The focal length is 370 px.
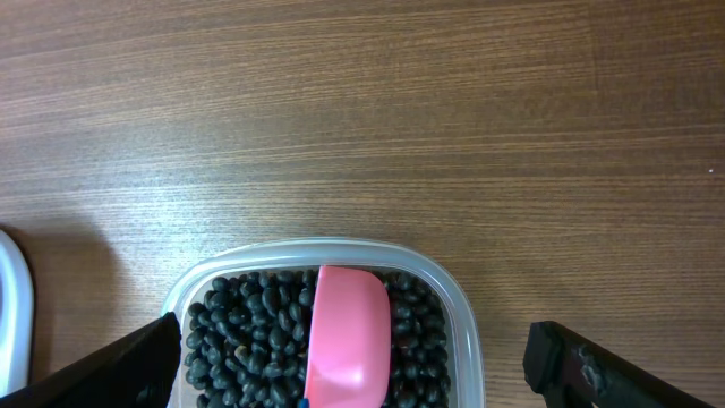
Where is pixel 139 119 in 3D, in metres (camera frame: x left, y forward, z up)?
(0.182, 0.302, 0.069)

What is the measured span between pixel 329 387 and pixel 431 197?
5.29 inches

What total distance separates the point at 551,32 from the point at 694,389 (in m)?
0.224

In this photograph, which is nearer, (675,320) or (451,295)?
(451,295)

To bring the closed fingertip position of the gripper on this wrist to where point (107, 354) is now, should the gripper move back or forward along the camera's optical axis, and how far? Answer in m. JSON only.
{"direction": "back", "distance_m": 0.024}

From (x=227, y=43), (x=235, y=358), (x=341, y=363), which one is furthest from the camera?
(x=227, y=43)

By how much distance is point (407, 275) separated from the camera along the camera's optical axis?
192 mm

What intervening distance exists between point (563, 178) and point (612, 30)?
3.97 inches

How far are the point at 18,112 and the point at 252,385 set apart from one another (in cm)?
34.5

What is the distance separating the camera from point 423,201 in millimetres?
243

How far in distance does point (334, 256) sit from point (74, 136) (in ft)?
0.936

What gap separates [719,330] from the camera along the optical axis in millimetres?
198

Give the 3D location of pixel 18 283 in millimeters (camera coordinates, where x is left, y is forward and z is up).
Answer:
(265, 284, -63)

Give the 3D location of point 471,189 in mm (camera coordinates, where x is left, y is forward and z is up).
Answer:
(-73, 237, 9)

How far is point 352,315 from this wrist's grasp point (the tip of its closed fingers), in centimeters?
6.5

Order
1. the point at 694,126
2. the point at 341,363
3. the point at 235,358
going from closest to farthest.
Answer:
1. the point at 341,363
2. the point at 235,358
3. the point at 694,126

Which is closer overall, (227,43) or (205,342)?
(205,342)

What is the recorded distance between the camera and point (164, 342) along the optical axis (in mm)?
87

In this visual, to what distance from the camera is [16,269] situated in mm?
288

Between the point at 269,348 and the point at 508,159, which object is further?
the point at 508,159

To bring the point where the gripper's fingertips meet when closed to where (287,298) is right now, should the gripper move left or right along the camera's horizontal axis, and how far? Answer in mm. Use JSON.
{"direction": "left", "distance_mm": 37}

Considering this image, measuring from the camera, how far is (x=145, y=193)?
291 mm

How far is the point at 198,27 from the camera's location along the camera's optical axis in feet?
0.991

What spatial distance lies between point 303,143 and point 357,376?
0.168 metres

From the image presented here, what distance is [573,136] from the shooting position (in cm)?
22.8

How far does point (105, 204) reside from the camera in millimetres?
298

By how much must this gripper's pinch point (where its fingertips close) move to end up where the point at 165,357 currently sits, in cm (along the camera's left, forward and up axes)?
(4.6, -0.7, -0.2)
